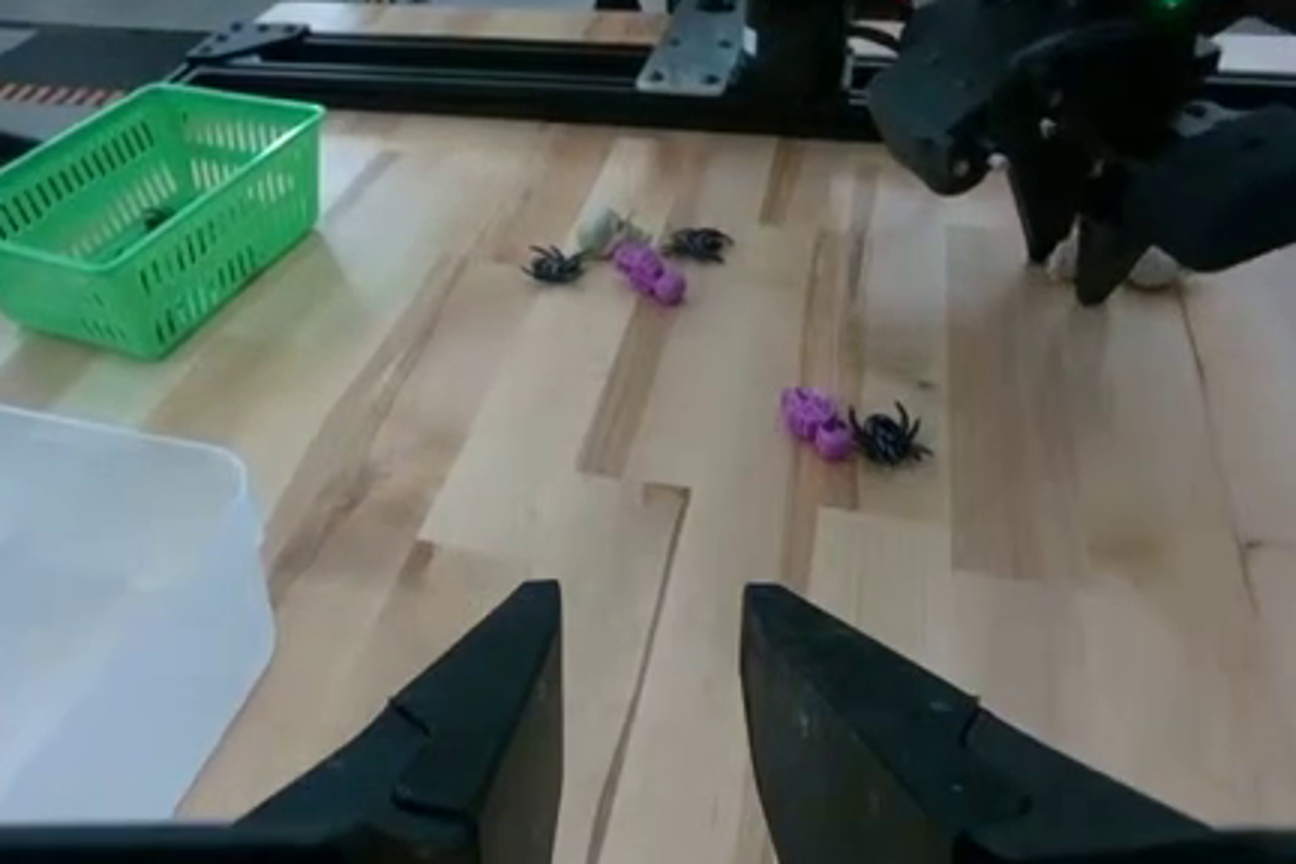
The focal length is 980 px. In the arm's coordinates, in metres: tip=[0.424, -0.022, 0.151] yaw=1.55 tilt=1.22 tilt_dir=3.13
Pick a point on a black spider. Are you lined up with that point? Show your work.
Black spider: at (889, 433)
Going straight down, the gripper lands: below the picture
Error right in the picture ≈ 0.102 m
Error up in the picture ≈ 0.202 m
Picture right, in the arm's axes = (cos(yaw), sin(yaw)) = (cos(1.55), sin(1.55)) = (0.021, 1.000)
Picture up, in the arm's axes = (-sin(yaw), cos(yaw)) = (-1.000, 0.021)
Move = error right × picture right + error up × picture up = 0.102 × (0.021, 1.000) + 0.202 × (-1.000, 0.021) = (-0.200, 0.106) m
Goal = tip + move = (0.424, -0.022) + (-0.200, 0.106) = (0.224, 0.084) m
Distance to move = √((-0.200)² + 0.106²) = 0.226 m
Lined up (within 0.02 m)? 0.226 ≥ 0.02, so no
